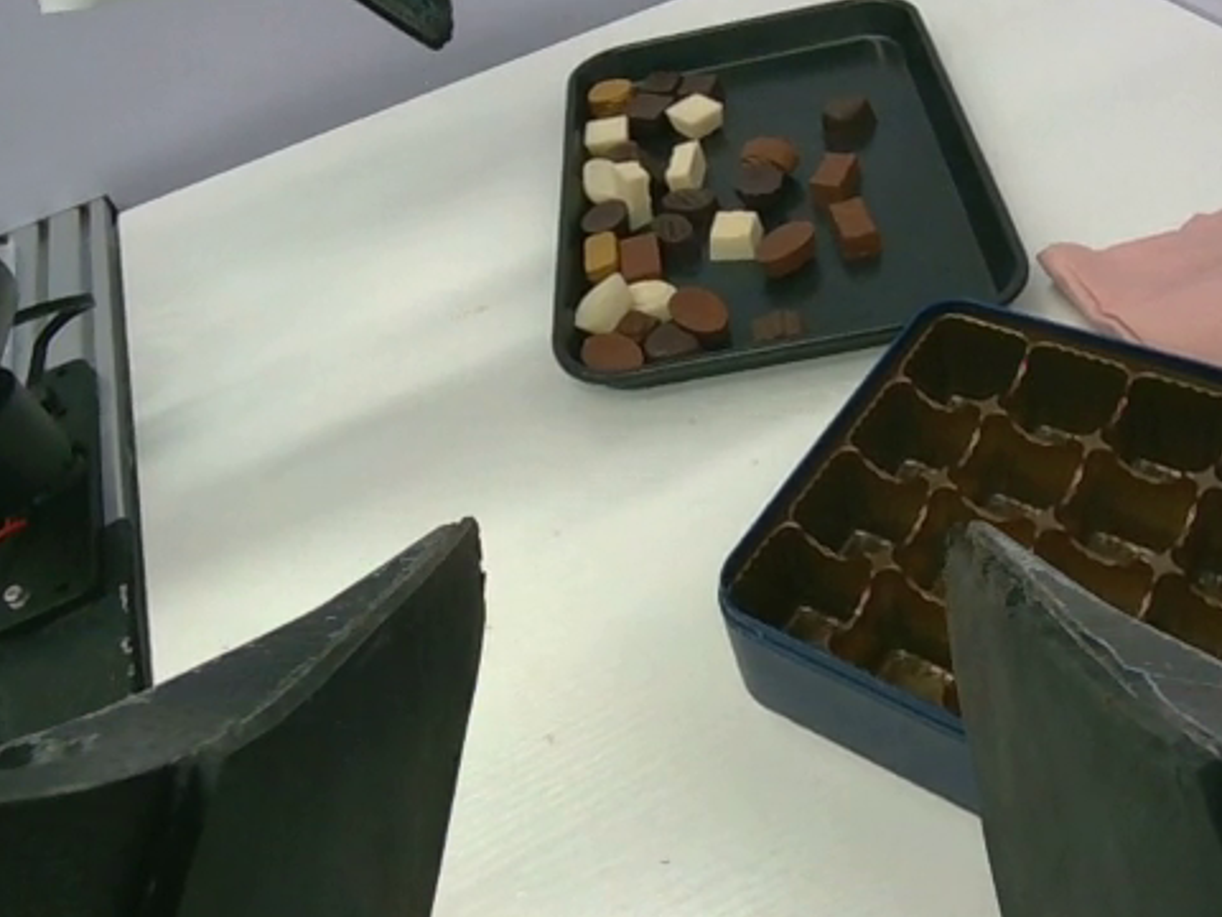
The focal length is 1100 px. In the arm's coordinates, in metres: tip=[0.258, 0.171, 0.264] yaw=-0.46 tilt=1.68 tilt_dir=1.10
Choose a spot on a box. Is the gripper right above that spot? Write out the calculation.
Box: pixel (1075, 492)
Where the gripper would land: below the picture
Error right in the picture ≈ 0.102 m
Error up in the picture ≈ 0.180 m
Picture right, in the arm's axes = (cos(yaw), sin(yaw)) = (cos(-0.46), sin(-0.46)) = (0.896, -0.444)
Picture up, in the arm's axes = (-sin(yaw), cos(yaw)) = (0.444, 0.896)
Move = error right * picture right + error up * picture up = 0.102 * (0.896, -0.444) + 0.180 * (0.444, 0.896) = (0.171, 0.116) m
Target = tip + move = (0.258, 0.171) + (0.171, 0.116) = (0.429, 0.287) m
Distance to move = sqrt(0.171^2 + 0.116^2) = 0.207 m
Lined up (within 0.02 m)? 0.207 >= 0.02, so no
